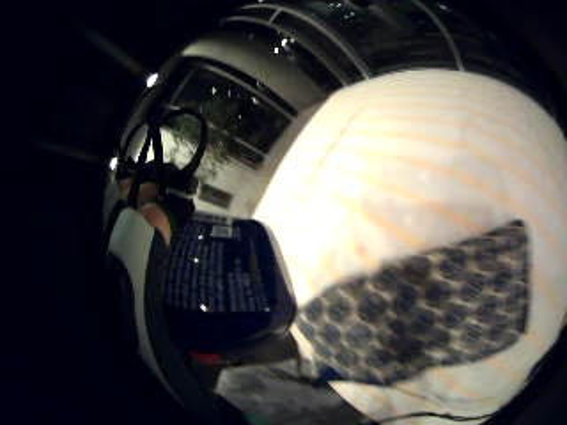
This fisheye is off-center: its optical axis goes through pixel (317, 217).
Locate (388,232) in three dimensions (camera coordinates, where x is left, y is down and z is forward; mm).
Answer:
(-109, 24, 187)

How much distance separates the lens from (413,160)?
0.646ft

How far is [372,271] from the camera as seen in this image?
17.6 centimetres

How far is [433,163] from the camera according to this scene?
166 mm

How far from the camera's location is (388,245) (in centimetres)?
17.9

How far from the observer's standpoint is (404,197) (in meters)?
0.19

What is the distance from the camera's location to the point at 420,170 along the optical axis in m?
0.18

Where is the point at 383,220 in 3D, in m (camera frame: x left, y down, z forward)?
(-0.107, 0.005, 0.202)

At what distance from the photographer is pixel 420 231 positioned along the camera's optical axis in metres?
0.15

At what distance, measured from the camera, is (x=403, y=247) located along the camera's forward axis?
0.16 m

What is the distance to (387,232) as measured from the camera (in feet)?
0.62

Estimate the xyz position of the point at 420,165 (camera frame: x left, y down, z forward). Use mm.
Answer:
(-179, -89, 183)
